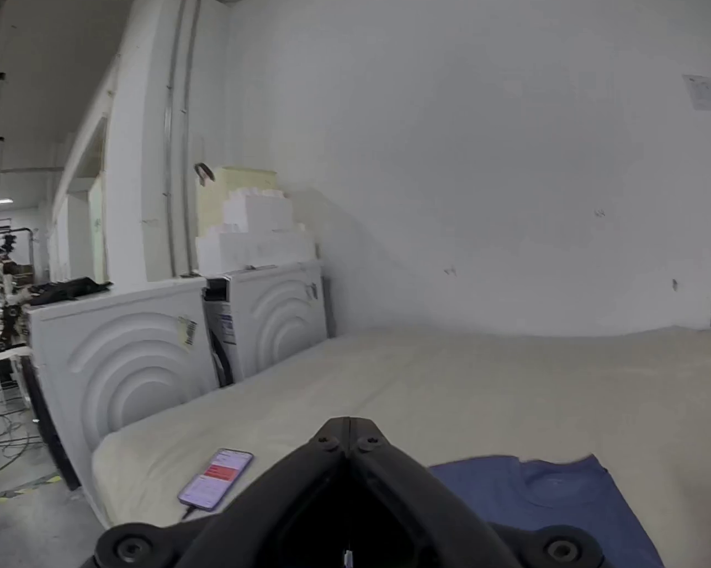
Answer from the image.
Operator: how far away is the point at column 218, row 363 from the camera in this shot
a) 40.9 inches
b) 13.5 inches
c) 71.1 inches
d) 23.5 inches
Robot: a) 40.9 inches
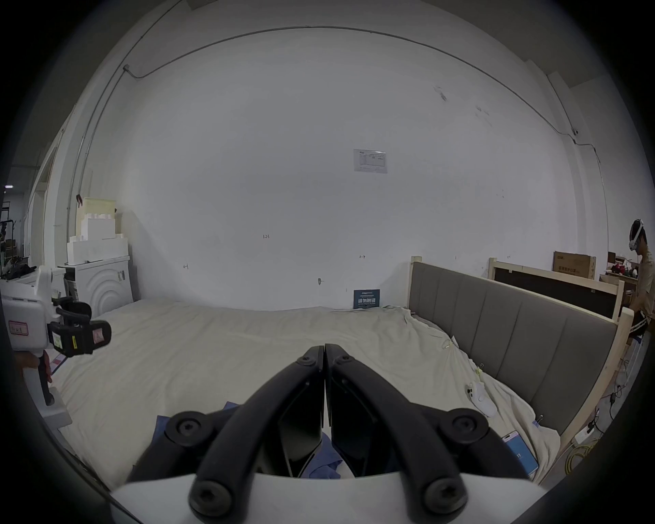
Operator: how far away is the point at column 440, row 279 from the camera in this shot
a) 93.9 inches
b) 32.1 inches
c) 54.9 inches
Robot: b) 32.1 inches
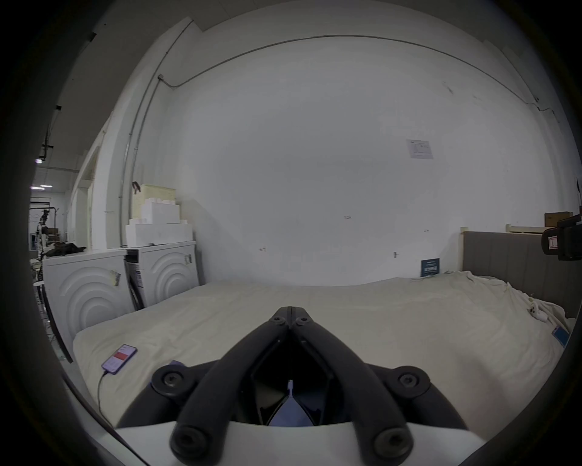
Operator: how far away is the point at column 183, row 159 from the camera in this shot
a) 57.8 inches
b) 113.7 inches
c) 223.6 inches
Robot: a) 57.8 inches
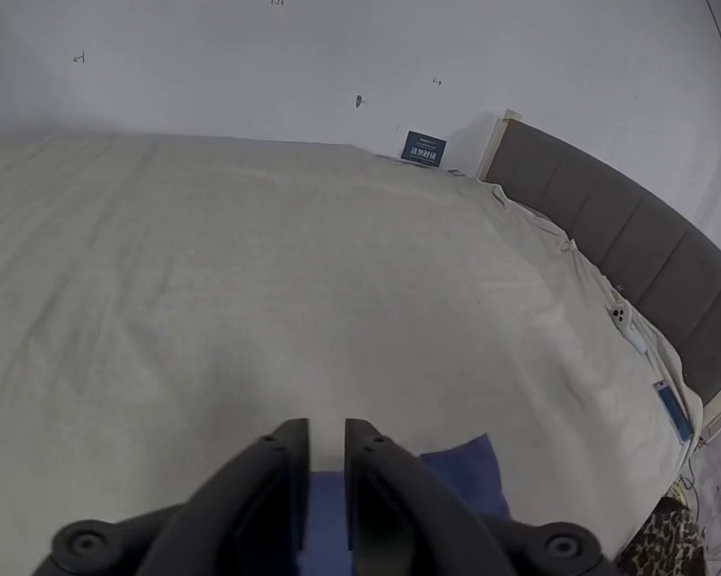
Operator: how far away is the point at column 71, row 420 from the camera in this shot
a) 6.3 inches
b) 2.3 inches
c) 10.3 inches
d) 3.8 inches
Robot: a) 6.3 inches
